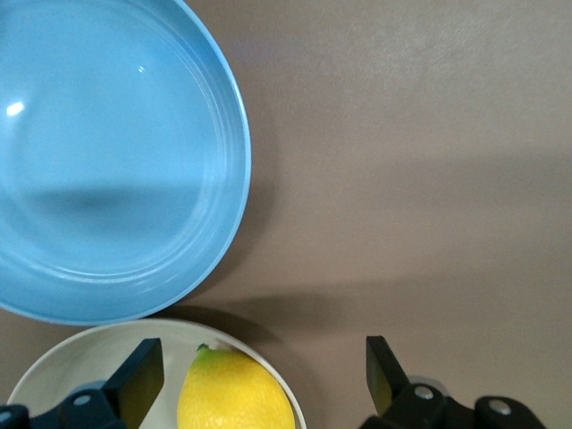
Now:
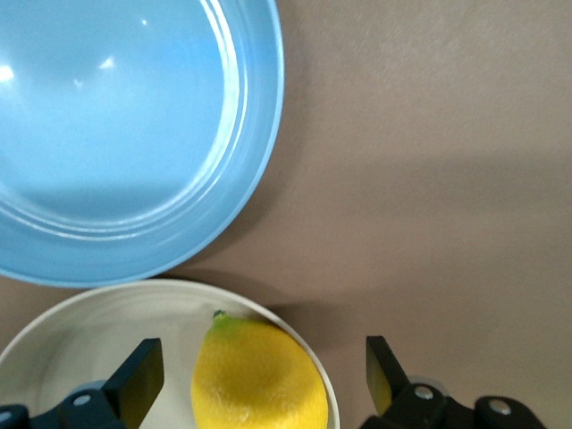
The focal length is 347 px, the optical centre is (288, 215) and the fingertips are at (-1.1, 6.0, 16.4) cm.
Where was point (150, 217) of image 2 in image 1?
[148, 263]
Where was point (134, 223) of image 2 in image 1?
[136, 268]
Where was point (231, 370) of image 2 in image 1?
[209, 397]
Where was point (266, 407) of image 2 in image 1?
out of view
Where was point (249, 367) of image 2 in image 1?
[224, 395]
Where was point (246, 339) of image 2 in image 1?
[223, 371]
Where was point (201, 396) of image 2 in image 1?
[184, 419]
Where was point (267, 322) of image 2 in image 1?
[244, 355]
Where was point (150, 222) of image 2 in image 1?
[148, 267]
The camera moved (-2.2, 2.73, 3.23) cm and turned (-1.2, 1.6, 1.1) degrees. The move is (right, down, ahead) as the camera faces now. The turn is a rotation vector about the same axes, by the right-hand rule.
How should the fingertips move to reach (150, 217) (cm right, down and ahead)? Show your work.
Match in image 1: (148, 263)
Lens distortion: small
With the camera's turn undone = (148, 263) rotated by (1.2, -1.6, -1.1) degrees = (138, 259)
Disparity in y = 259 - 217 = 42 px
Pixels from centre = 259 - 215 = 44 px
Depth = (focal length * move down - pixels from centre * move ahead) / disparity = (347 * 2.73 - 44 * 3.23) / 42 = (947.31 - 142.12) / 42 = 805.19 / 42 = 19.2 cm
Right of the camera = (x - centre x) * depth / focal length = (150 - 288) * 19.2 / 347 = -7.6 cm
Down from the camera = (y - centre y) * depth / focal length = (217 - 215) * 19.2 / 347 = 0.1 cm
From the fingertips = (right, down, depth) - fingertips = (-7.6, 0.1, 19.2) - (-1.1, 6.0, 16.4) = (-6.5, -5.9, 2.8) cm
Between the fingers? no
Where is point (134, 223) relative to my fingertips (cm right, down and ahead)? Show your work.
Match in image 1: (136, 268)
Lens distortion: small
With the camera's turn undone = (136, 268) rotated by (1.2, -1.6, -1.1) degrees = (126, 264)
Disparity in y = 264 - 223 = 41 px
Pixels from centre = 264 - 215 = 49 px
Depth = (focal length * move down - pixels from centre * move ahead) / disparity = (347 * 2.73 - 49 * 3.23) / 41 = (947.31 - 158.27) / 41 = 789.04 / 41 = 19.2 cm
Right of the camera = (x - centre x) * depth / focal length = (134 - 288) * 19.2 / 347 = -8.5 cm
Down from the camera = (y - centre y) * depth / focal length = (223 - 215) * 19.2 / 347 = 0.4 cm
From the fingertips = (right, down, depth) - fingertips = (-8.5, 0.4, 19.2) - (-1.1, 6.0, 16.4) = (-7.4, -5.6, 2.8) cm
Between the fingers? no
